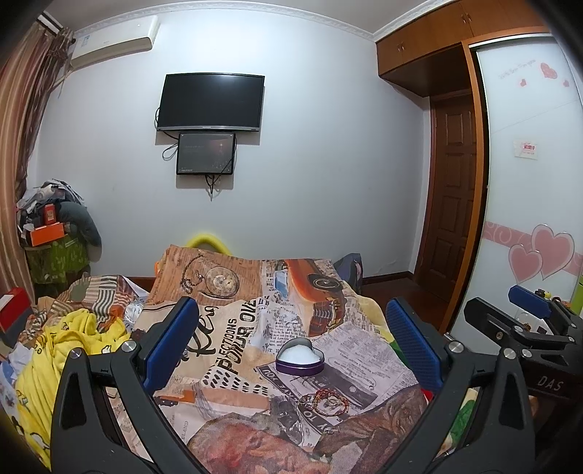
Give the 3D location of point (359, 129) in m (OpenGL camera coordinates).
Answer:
(0.566, 0.892, -1.686)

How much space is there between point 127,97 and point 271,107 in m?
1.14

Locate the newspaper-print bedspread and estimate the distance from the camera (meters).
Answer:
[237,328], 0.522 meters

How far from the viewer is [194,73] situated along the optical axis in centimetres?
115.5

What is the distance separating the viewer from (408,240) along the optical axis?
84.85 inches

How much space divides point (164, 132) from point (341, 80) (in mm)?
1463

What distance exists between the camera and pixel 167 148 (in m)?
1.31

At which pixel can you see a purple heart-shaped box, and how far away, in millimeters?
(300, 360), 422 millimeters

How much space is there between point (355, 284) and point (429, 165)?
1444 millimetres

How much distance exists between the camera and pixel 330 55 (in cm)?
144.5

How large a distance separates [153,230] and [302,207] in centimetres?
115.3

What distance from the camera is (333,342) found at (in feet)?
1.65

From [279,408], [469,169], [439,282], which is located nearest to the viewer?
[279,408]

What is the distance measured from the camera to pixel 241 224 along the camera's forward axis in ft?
5.26

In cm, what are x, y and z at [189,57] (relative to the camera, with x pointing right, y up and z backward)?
(-77.4, 133.2, -115.0)

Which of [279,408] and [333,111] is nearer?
[279,408]

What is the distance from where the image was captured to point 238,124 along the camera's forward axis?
135.9 centimetres

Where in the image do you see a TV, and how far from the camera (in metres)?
(211, 104), 1.263 metres

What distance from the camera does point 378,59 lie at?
60.80 inches

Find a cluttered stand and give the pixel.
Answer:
(55, 241)

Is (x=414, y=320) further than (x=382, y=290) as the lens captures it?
No
